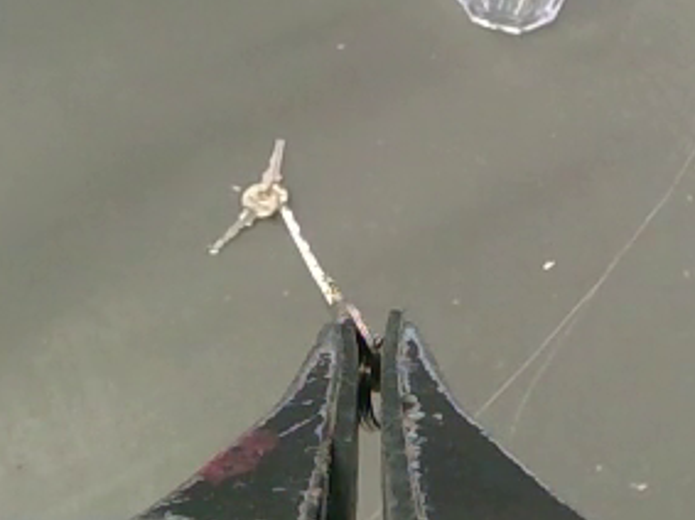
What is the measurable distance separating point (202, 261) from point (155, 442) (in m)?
0.090

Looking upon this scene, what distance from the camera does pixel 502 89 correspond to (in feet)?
1.714

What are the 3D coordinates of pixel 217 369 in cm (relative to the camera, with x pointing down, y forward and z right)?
(4.9, 44.3, -5.8)

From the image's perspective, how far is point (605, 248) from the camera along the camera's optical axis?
1.574 feet

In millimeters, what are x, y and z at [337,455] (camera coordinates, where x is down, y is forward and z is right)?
(20, 98, -1)

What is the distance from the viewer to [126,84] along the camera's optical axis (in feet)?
1.683

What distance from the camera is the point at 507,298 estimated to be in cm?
46.5

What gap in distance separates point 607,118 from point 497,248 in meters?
0.106

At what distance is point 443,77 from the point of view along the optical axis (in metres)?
0.525

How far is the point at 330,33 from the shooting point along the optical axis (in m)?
0.535

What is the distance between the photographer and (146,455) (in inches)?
16.70

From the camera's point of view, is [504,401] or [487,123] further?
[487,123]

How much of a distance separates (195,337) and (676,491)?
0.228 meters

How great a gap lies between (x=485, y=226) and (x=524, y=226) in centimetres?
2.0

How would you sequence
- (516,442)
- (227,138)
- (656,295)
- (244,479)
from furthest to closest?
1. (227,138)
2. (656,295)
3. (516,442)
4. (244,479)

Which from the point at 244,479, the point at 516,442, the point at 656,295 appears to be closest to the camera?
the point at 244,479

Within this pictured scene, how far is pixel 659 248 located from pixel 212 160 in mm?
232

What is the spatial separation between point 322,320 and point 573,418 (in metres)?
0.124

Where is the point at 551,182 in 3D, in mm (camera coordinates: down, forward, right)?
(-40, 497, 107)

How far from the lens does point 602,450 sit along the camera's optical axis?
0.433 meters

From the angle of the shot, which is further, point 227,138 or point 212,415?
point 227,138

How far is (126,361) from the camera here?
0.443 metres
